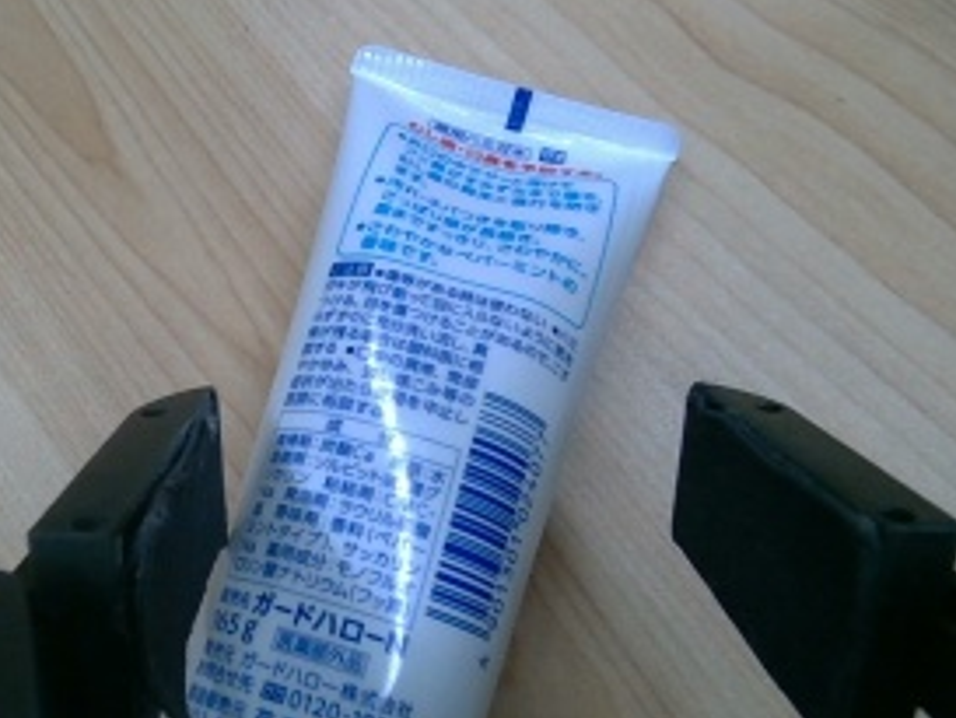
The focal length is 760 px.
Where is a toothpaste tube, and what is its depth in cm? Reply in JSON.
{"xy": [435, 397], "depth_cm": 10.5}
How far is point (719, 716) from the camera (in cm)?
12.1
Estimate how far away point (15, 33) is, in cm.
15.7
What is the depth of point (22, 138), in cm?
15.0
